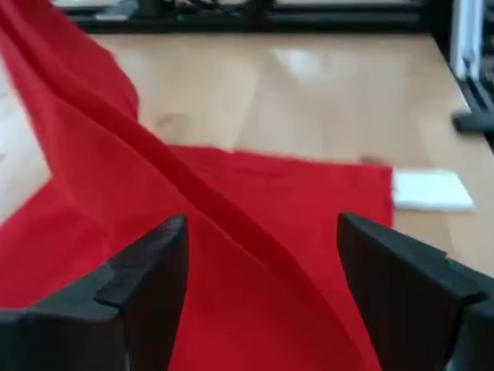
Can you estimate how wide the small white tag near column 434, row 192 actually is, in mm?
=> roughly 46 mm
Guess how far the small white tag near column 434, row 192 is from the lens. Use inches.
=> roughly 9.3 in
